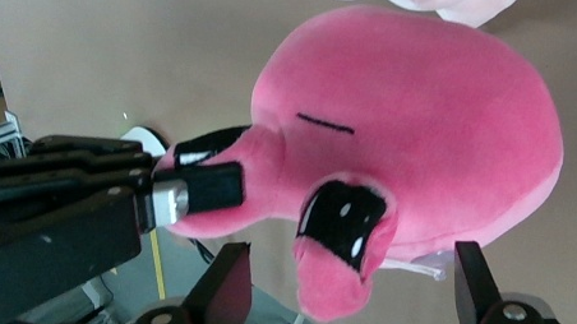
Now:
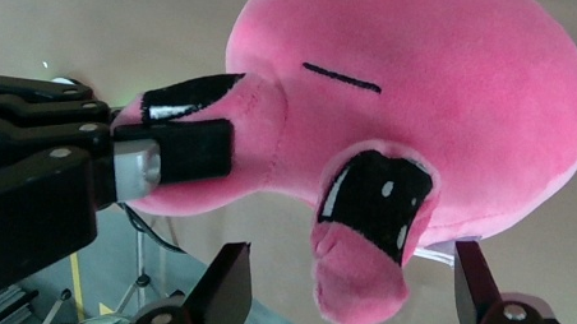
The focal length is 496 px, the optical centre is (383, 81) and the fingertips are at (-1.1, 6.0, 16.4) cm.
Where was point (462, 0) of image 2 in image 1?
[425, 52]
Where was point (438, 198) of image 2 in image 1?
[397, 217]
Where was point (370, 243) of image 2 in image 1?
[328, 251]
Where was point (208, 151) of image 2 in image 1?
[224, 186]
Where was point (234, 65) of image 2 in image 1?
[254, 116]
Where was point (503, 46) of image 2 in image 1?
[458, 88]
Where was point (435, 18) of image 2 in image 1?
[400, 69]
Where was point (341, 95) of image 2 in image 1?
[324, 137]
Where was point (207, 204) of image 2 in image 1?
[227, 228]
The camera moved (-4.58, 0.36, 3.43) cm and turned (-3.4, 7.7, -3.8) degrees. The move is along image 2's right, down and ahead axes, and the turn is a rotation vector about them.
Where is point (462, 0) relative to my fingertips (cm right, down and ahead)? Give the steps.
Match in image 1: (425, 52)
Lens distortion: small
With the camera's turn undone = (425, 52) rotated by (3.4, -7.7, 3.8) degrees = (361, 23)
Shift in x = 361 - 462 = -101 px
Pixels from centre = 361 - 383 = -22 px
Depth = (focal length · move right - pixels from centre · move ahead) / shift = (496 · (-4.58) - (-22) · 3.43) / (-101) = (-2271.68 - (-75.46)) / (-101) = -2196.22 / (-101) = 21.7 cm
Right of the camera = (x - centre x) · depth / focal length = (462 - 383) · 21.7 / 496 = 3.5 cm
Down from the camera = (y - centre y) · depth / focal length = (0 - 81) · 21.7 / 496 = -3.5 cm
From the fingertips = (right, down, depth) - fingertips = (3.5, -3.5, 21.7) - (-1.1, 6.0, 16.4) = (4.6, -9.5, 5.3) cm
Between the fingers? no
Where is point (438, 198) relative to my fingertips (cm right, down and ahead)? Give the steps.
Match in image 1: (397, 217)
Lens distortion: small
With the camera's turn undone = (397, 217) rotated by (3.4, -7.7, 3.8) degrees = (322, 185)
Shift in x = 322 - 438 = -116 px
Pixels from centre = 322 - 383 = -61 px
Depth = (focal length · move right - pixels from centre · move ahead) / shift = (496 · (-4.58) - (-61) · 3.43) / (-116) = (-2271.68 - (-209.23)) / (-116) = -2062.45 / (-116) = 17.8 cm
Right of the camera = (x - centre x) · depth / focal length = (438 - 383) · 17.8 / 496 = 2.0 cm
Down from the camera = (y - centre y) · depth / focal length = (198 - 81) · 17.8 / 496 = 4.2 cm
From the fingertips = (right, down, depth) - fingertips = (2.0, 4.2, 17.8) - (-1.1, 6.0, 16.4) = (3.1, -1.8, 1.4) cm
Between the fingers? no
